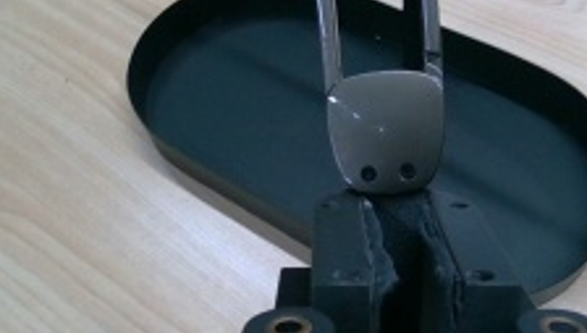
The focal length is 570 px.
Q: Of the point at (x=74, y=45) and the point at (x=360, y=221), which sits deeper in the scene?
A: the point at (x=74, y=45)
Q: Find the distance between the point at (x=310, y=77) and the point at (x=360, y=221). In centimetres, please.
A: approx. 28.1 cm
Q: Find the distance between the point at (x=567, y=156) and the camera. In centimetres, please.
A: approx. 31.2 cm
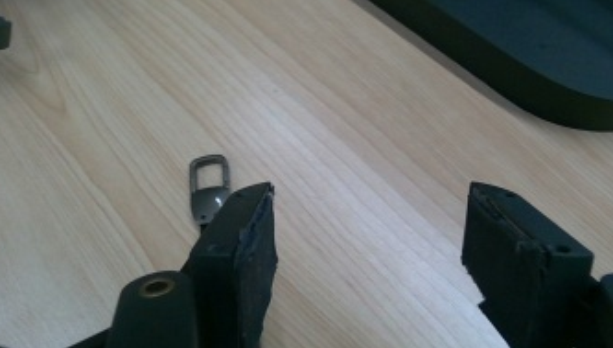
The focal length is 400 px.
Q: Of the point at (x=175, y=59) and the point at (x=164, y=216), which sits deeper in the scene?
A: the point at (x=175, y=59)
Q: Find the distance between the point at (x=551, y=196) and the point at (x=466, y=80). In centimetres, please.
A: approx. 8.7 cm
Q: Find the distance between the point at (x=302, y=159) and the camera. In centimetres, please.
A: approx. 23.2 cm
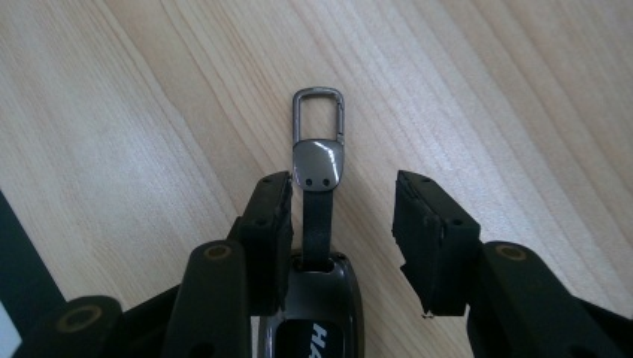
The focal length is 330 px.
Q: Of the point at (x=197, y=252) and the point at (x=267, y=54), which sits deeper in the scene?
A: the point at (x=267, y=54)
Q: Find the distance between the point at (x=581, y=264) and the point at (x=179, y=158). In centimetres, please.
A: approx. 17.4 cm
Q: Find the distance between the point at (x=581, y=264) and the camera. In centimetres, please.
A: approx. 13.2 cm
